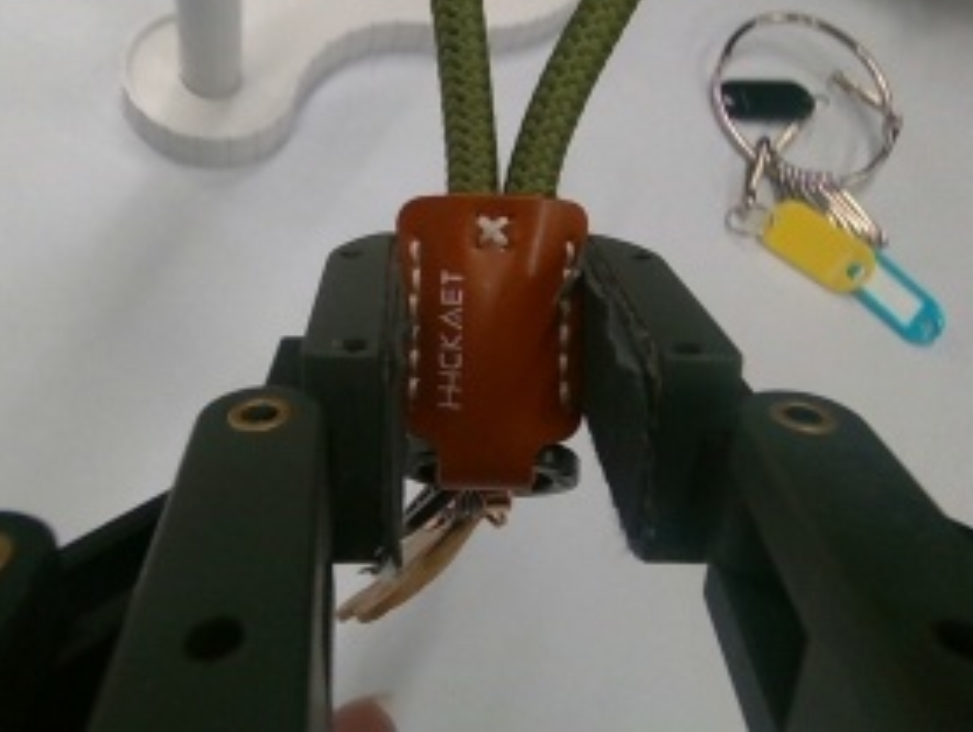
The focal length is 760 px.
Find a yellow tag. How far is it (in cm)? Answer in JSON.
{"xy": [824, 250], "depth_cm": 30.0}
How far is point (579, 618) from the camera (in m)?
0.228
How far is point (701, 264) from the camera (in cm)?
29.5
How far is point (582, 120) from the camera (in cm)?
31.1
